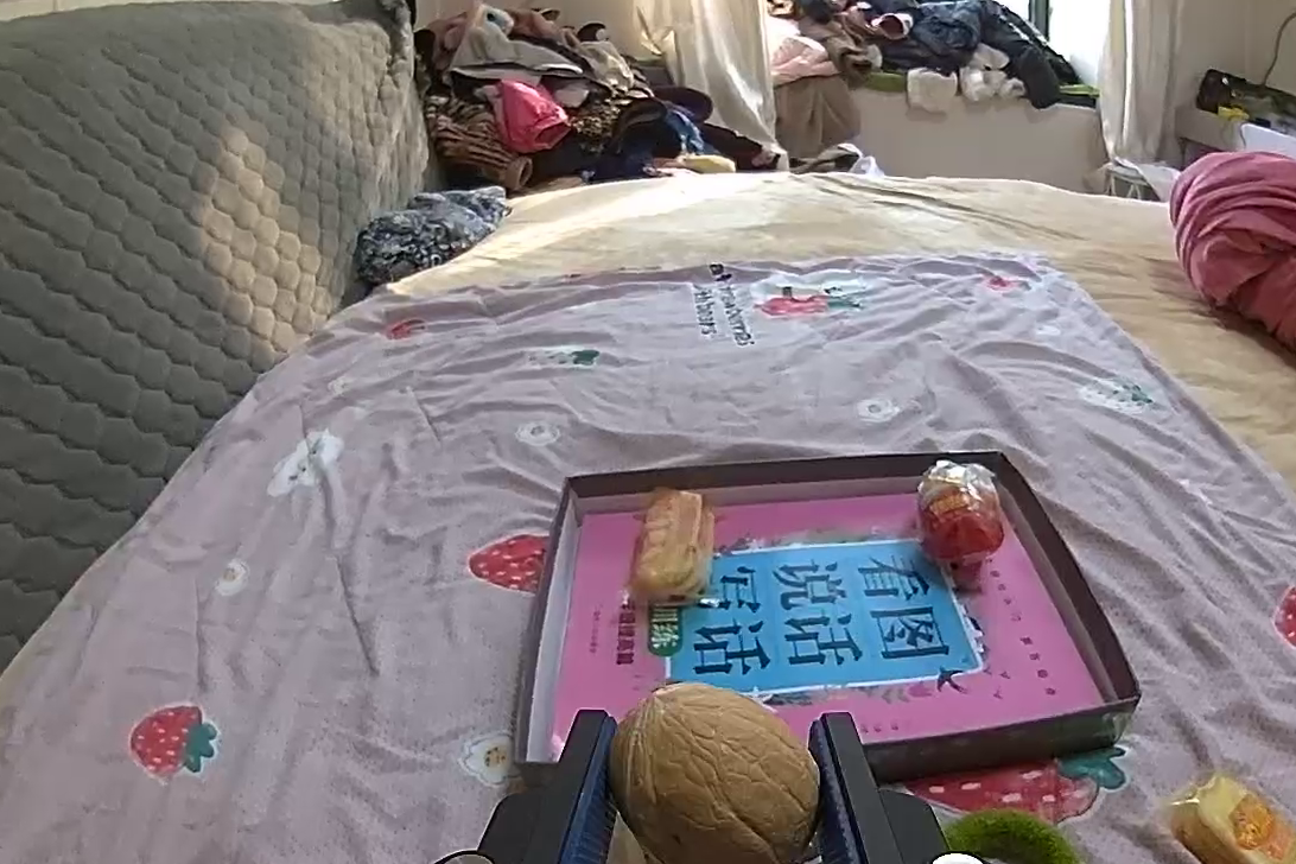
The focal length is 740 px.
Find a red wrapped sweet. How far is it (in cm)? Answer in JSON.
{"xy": [963, 507], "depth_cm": 41.1}
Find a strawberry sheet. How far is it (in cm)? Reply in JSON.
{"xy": [375, 561], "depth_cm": 46.7}
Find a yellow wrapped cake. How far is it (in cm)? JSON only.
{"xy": [1247, 846], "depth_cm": 23.7}
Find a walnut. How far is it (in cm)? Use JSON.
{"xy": [715, 787], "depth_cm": 9.7}
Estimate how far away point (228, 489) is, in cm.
53.6
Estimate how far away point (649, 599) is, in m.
0.413
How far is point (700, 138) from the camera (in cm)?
188.2
